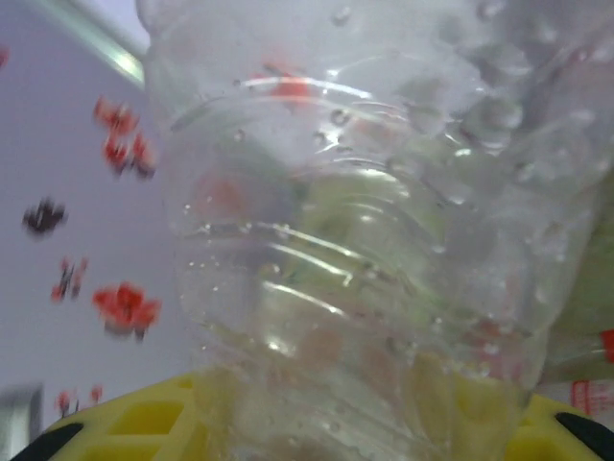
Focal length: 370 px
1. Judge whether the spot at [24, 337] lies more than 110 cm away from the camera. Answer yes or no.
No
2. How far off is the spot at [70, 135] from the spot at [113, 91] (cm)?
About 10.7 cm
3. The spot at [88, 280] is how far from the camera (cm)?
About 60.3 cm
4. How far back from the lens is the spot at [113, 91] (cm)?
About 62.9 cm
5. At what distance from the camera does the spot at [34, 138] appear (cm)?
About 55.2 cm
